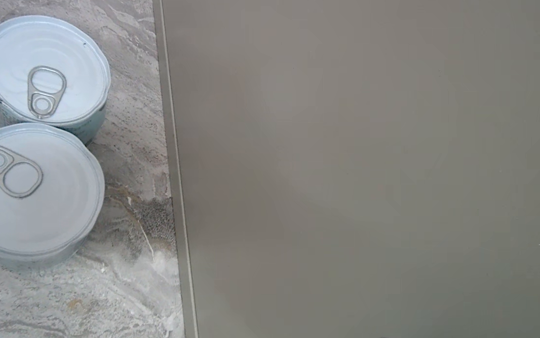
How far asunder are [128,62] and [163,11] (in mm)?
62

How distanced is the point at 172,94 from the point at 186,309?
0.173 meters

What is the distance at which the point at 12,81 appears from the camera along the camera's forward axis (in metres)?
0.178

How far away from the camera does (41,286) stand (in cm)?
20.1

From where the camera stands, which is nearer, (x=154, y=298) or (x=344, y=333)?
(x=344, y=333)

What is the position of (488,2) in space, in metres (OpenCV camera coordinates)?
(0.062, -0.045, 0.108)

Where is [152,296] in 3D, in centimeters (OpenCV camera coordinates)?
(-9.2, 9.2, 24.1)

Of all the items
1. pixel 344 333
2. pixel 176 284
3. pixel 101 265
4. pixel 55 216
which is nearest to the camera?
pixel 344 333

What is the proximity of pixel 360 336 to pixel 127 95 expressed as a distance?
0.254 metres

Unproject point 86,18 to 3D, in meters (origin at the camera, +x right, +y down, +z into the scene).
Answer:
(-0.172, -0.130, 0.284)

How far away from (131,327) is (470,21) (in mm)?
249

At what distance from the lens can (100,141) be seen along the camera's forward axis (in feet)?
0.840

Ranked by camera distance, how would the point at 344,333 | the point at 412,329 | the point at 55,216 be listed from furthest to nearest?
the point at 55,216
the point at 344,333
the point at 412,329

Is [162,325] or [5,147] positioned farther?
[162,325]

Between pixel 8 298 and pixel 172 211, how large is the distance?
0.127 m

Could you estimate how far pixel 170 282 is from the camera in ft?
0.830

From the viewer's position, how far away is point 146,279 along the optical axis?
243mm

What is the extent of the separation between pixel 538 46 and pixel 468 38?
1.7 centimetres

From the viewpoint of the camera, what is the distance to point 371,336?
13.5 cm

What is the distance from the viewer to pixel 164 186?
27.7cm

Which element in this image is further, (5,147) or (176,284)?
(176,284)

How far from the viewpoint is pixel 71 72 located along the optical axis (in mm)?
201

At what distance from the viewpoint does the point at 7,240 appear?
0.153 meters
